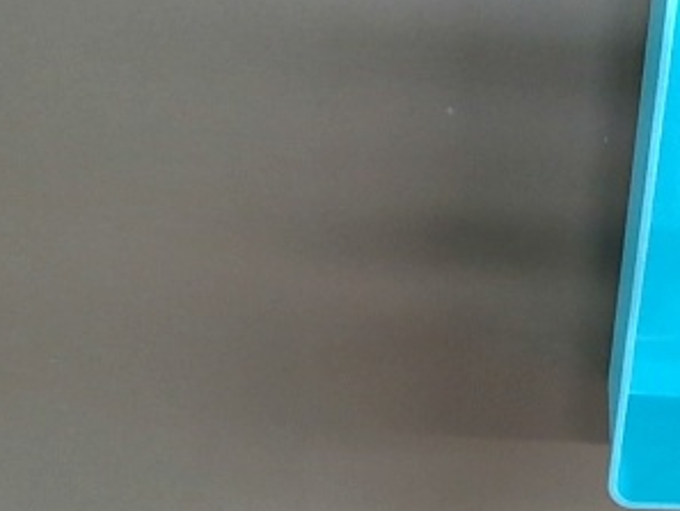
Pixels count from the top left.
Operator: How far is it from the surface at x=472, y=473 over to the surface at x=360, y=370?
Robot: 0.102 m.
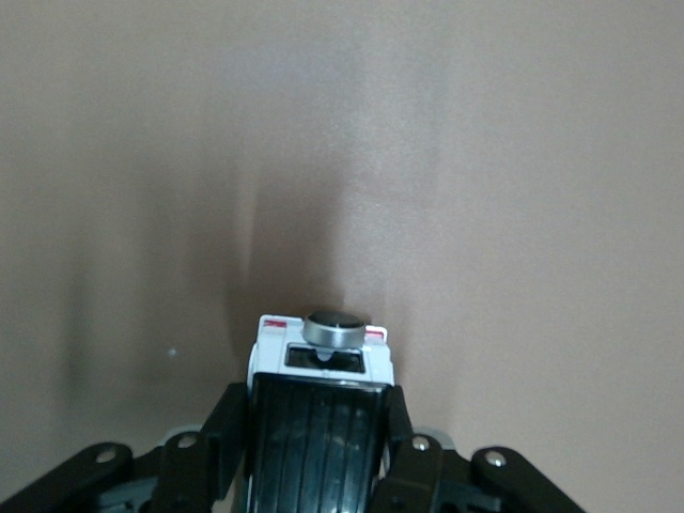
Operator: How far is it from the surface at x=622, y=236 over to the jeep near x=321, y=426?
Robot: 0.154 m.
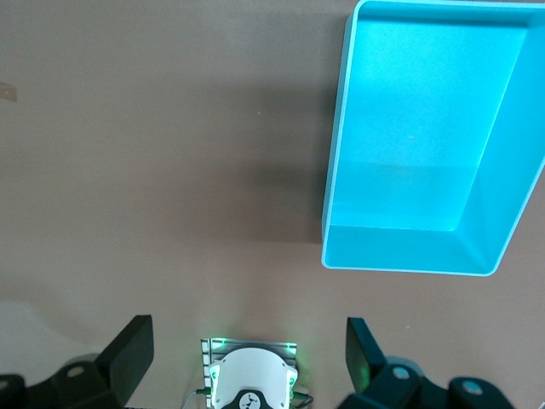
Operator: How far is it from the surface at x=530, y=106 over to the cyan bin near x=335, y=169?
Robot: 0.245 m.
